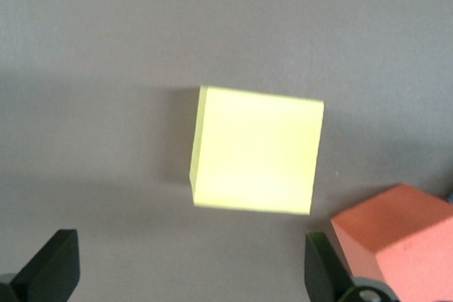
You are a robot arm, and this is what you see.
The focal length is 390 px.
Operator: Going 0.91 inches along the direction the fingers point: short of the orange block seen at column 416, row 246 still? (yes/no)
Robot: Yes
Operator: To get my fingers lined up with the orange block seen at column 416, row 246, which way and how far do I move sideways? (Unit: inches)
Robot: 4.8 inches to the right
